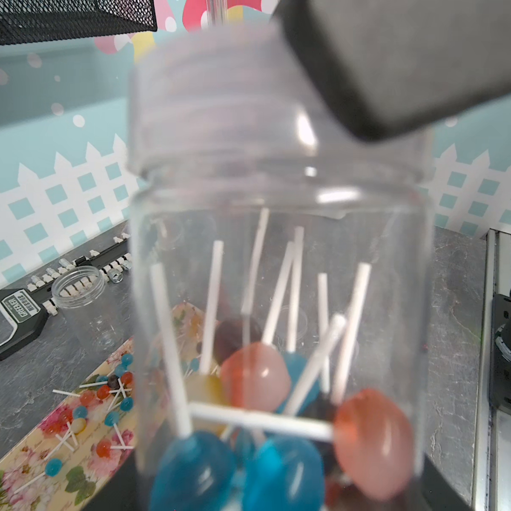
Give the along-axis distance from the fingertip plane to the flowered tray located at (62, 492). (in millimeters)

91 mm or so.

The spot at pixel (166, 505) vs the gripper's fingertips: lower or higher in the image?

The spot at pixel (166, 505) is lower in the image.

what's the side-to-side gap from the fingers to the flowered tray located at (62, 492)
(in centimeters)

Roughly 21.6 cm left.

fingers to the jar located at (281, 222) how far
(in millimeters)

My estimate: 59 mm.

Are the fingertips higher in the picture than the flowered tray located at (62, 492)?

Yes.

